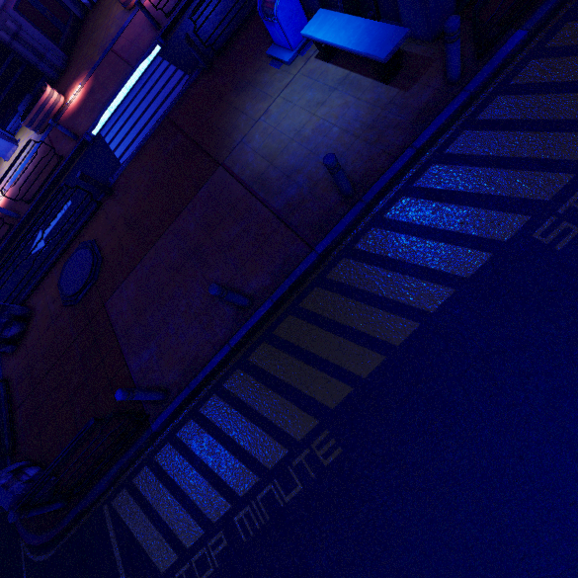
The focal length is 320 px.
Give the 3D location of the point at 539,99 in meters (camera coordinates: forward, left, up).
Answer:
(5.06, -3.96, 3.00)

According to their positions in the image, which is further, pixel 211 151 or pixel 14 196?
pixel 14 196

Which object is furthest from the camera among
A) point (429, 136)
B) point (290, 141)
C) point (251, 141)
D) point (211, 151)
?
point (211, 151)

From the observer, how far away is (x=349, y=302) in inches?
220

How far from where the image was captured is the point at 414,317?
5.02 m

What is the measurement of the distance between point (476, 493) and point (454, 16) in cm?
667

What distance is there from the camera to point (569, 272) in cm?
430

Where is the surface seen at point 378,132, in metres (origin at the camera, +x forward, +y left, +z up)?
(6.03, -1.71, 2.99)

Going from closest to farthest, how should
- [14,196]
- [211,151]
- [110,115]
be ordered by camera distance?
[211,151] < [110,115] < [14,196]

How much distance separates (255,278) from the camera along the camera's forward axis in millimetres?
6433

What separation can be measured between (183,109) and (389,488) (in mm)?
10830

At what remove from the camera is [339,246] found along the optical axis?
5.97 metres

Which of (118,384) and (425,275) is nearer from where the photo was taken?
(425,275)

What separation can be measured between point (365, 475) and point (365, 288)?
2.87 meters

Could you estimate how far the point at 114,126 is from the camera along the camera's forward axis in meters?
11.9

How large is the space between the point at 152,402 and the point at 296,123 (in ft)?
22.8

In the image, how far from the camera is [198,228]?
7.68 m

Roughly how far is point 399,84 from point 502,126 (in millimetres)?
2092

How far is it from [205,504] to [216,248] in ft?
16.5

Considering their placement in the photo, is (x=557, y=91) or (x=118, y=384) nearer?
(x=557, y=91)

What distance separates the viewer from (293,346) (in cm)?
583

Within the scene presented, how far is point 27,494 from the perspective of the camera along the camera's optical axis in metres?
5.93

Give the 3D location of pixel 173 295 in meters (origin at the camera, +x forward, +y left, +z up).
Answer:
(7.42, 2.75, -0.15)
